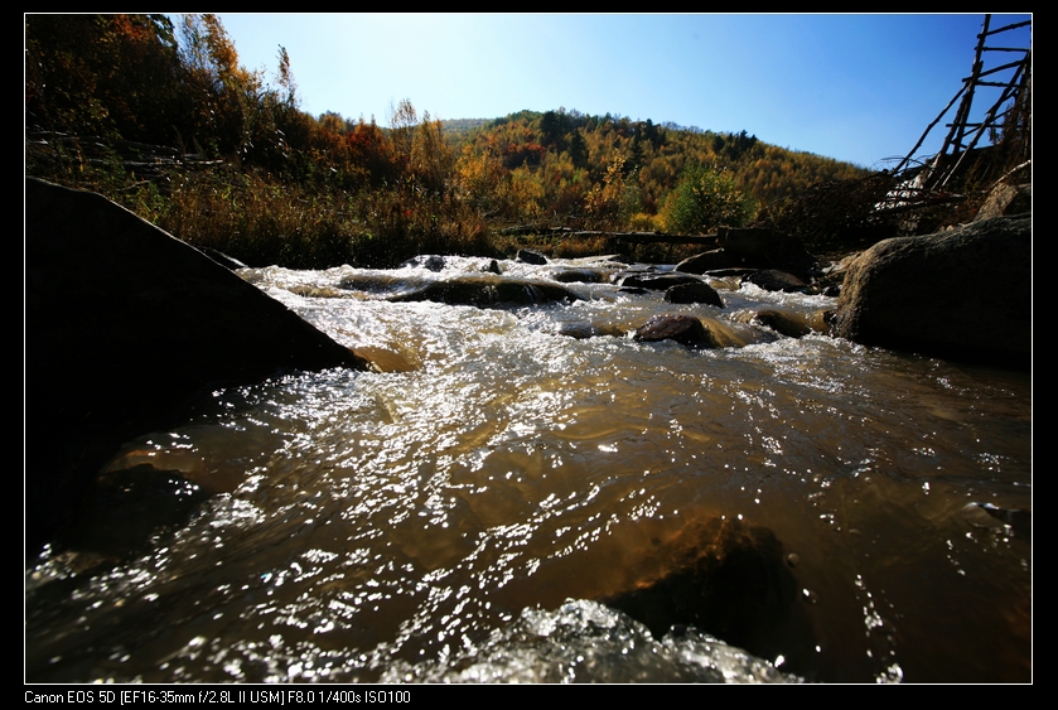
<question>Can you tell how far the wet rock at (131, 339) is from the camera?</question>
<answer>Roughly 136.6 centimeters from the viewpoint.</answer>
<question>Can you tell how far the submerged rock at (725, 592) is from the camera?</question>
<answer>Roughly 89.8 centimeters from the viewpoint.</answer>
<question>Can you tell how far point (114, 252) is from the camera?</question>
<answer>Roughly 133.4 centimeters from the viewpoint.</answer>
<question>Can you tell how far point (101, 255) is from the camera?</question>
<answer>Roughly 131.4 centimeters from the viewpoint.</answer>
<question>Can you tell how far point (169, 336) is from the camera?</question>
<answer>Roughly 143.7 centimeters from the viewpoint.</answer>
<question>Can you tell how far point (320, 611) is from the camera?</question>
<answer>Roughly 83.4 centimeters from the viewpoint.</answer>
